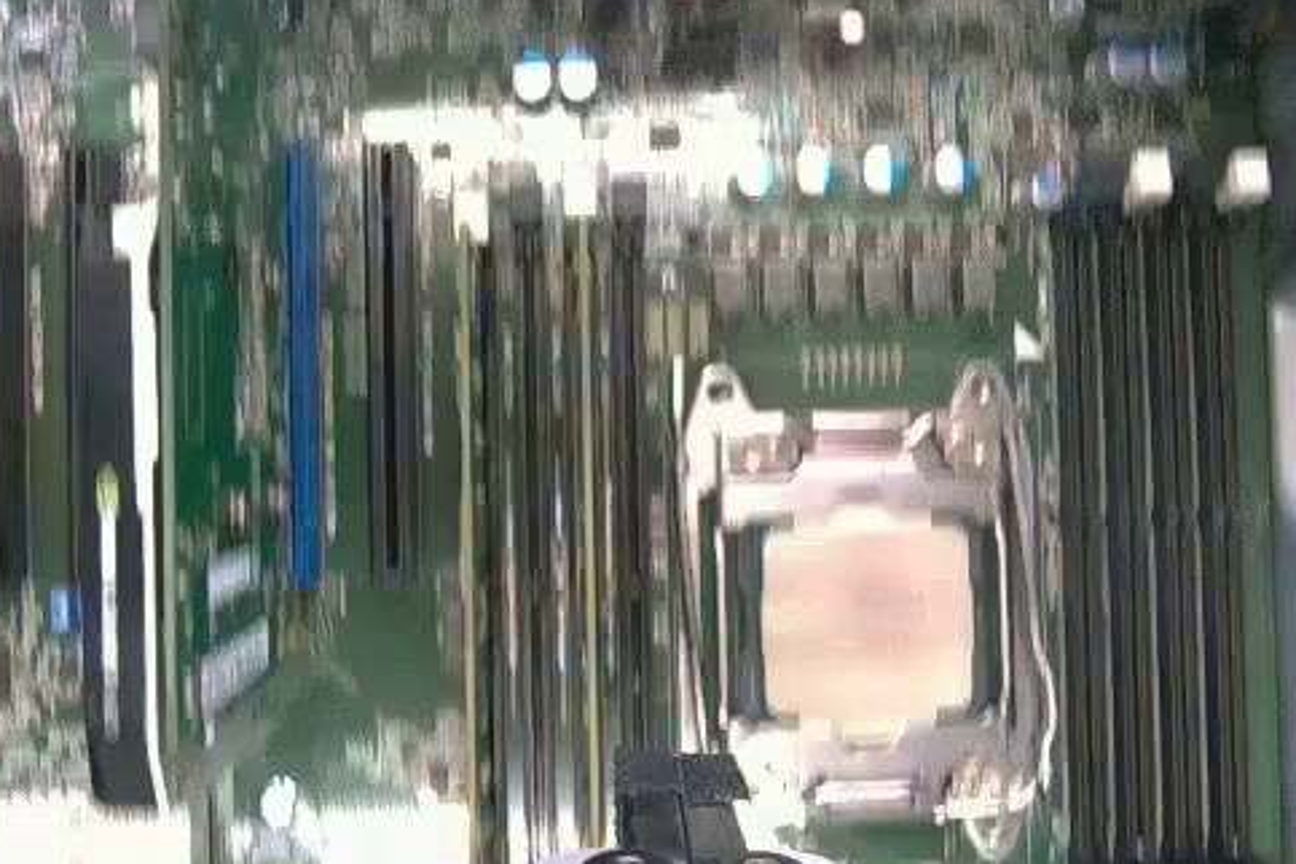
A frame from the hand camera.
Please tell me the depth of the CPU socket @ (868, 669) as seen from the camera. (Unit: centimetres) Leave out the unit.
21.5
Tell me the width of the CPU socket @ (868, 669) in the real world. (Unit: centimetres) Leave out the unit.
7.3
